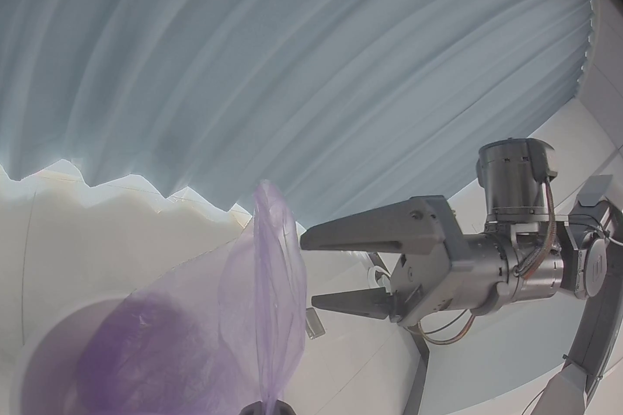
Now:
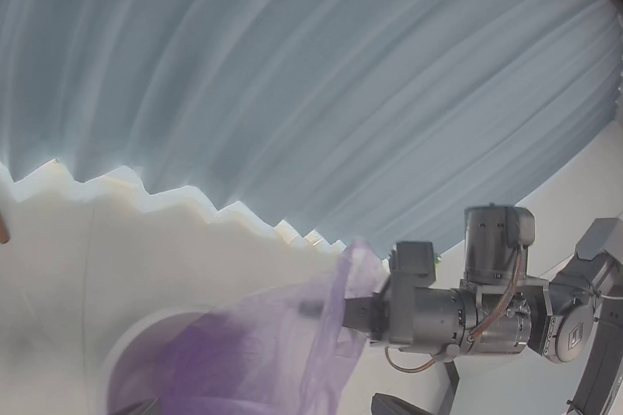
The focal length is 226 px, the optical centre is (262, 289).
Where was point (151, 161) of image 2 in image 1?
[90, 150]
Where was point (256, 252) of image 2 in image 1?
[209, 239]
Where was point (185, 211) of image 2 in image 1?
[130, 201]
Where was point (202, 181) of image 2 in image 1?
[147, 168]
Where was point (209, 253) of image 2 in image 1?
[157, 242]
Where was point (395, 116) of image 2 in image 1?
[345, 89]
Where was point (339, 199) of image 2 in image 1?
[293, 178]
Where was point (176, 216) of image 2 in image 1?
[121, 207]
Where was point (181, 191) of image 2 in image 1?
[124, 181]
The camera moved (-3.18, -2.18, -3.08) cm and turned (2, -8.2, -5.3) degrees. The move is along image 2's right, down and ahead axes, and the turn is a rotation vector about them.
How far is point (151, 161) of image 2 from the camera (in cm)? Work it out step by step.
Match in image 1: (90, 150)
Lens distortion: too large to triangulate
Estimated depth: about 49.1 cm
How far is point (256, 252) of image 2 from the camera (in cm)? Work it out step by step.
Match in image 1: (209, 239)
Lens distortion: small
With the camera's turn undone = (209, 239) rotated by (-2, 8.2, 5.3) degrees = (247, 245)
Disparity in x = 247 - 256 = -9 px, too small to triangulate
Estimated depth: about 76.1 cm
